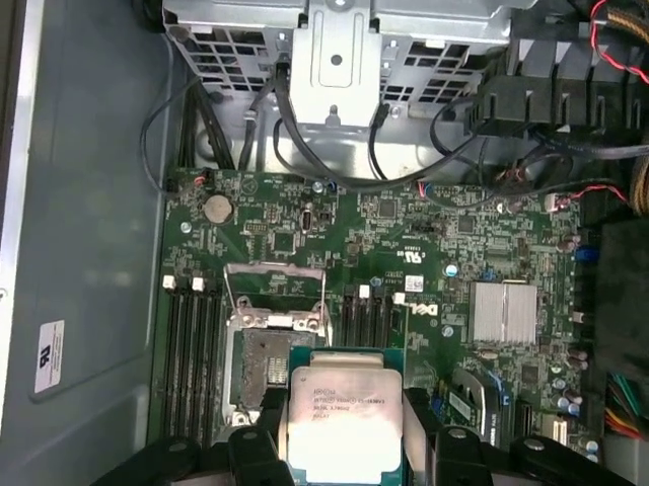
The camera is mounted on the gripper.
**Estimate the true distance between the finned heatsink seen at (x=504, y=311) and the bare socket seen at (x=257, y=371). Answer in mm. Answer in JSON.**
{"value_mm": 180}

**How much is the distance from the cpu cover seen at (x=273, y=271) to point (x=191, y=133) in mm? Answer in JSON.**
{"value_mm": 127}

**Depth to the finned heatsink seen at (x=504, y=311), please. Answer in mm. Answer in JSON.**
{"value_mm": 282}

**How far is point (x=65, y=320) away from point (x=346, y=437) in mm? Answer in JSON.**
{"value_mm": 143}

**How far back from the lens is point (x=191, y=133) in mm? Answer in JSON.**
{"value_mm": 311}

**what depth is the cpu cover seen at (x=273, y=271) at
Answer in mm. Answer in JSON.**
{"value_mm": 292}

